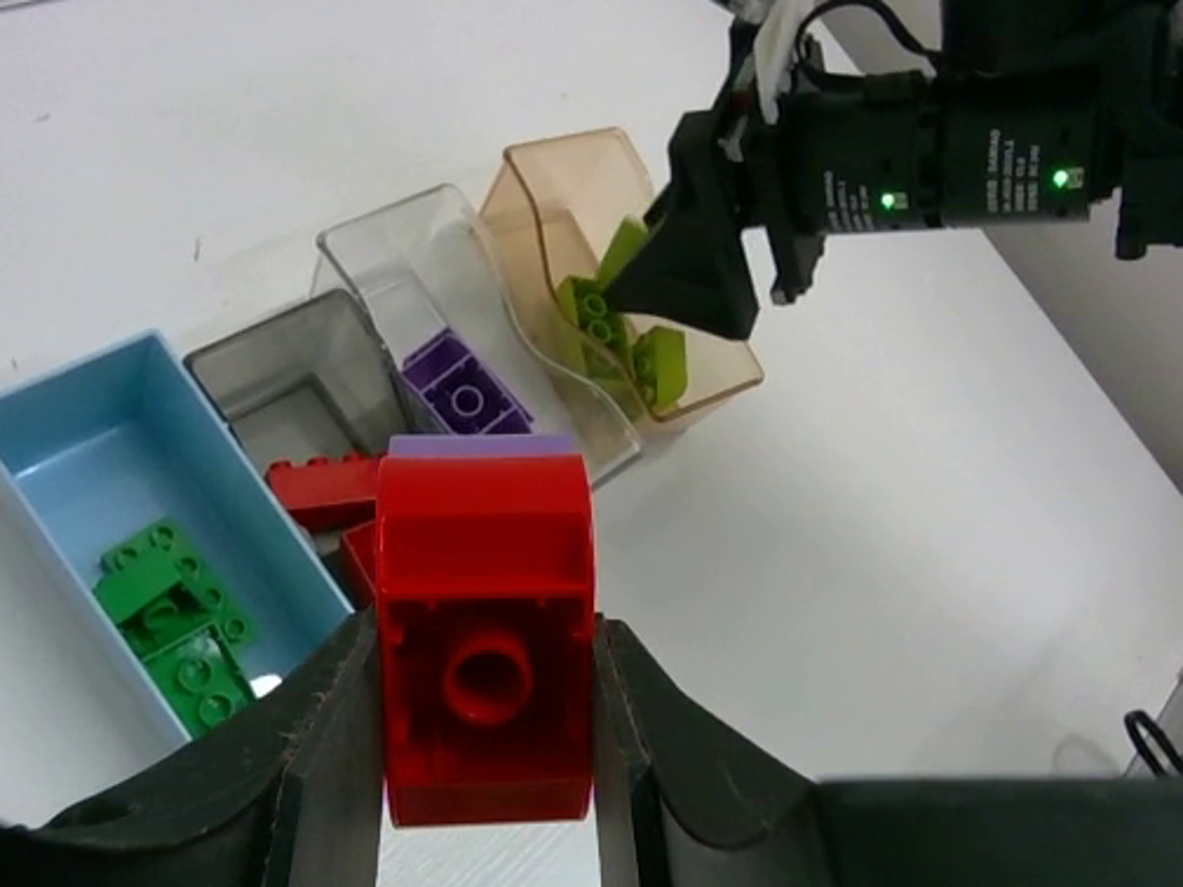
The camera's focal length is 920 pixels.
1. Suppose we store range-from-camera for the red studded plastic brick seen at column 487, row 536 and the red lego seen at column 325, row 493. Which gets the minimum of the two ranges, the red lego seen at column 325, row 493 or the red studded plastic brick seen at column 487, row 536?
The red studded plastic brick.
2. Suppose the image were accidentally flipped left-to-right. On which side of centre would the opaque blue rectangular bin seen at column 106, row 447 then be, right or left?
Right.
